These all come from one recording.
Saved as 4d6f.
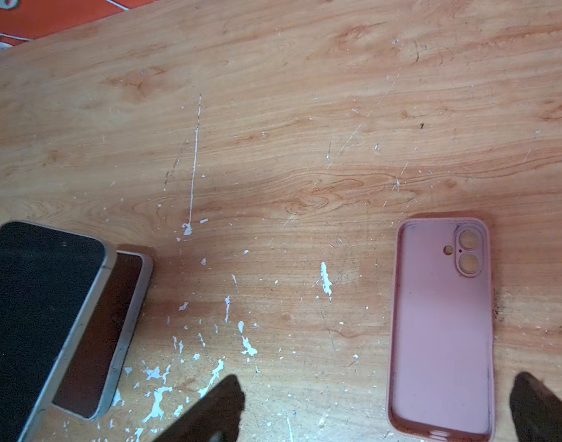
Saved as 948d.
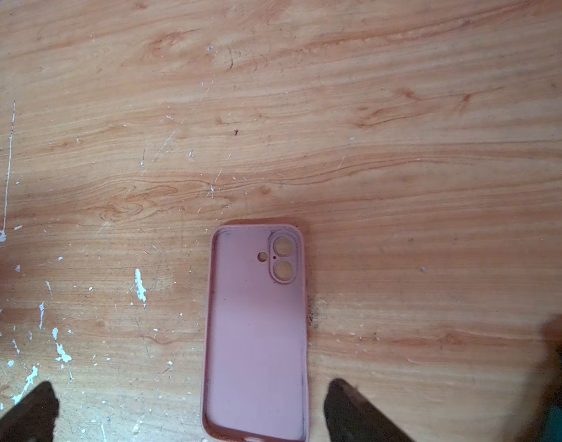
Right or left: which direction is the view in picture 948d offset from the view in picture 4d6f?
right
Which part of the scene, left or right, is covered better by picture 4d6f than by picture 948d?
left
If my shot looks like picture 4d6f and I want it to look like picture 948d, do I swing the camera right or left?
right
